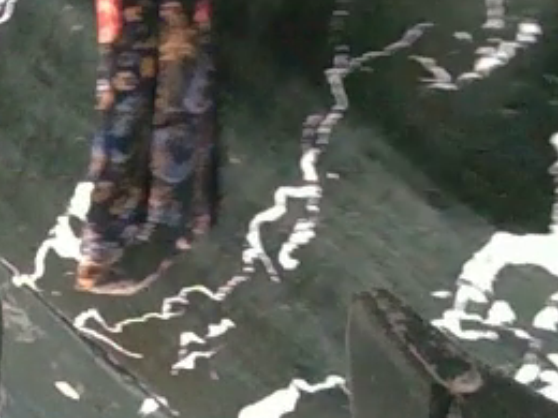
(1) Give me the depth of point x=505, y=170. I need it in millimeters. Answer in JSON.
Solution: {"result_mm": 162}
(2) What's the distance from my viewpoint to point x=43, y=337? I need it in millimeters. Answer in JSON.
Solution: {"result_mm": 249}
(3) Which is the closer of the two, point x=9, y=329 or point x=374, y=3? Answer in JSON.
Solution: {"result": "point x=374, y=3"}
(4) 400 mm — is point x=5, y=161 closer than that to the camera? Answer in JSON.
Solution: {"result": true}
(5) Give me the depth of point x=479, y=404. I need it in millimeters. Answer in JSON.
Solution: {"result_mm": 96}
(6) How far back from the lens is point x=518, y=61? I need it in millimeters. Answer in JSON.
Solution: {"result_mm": 151}
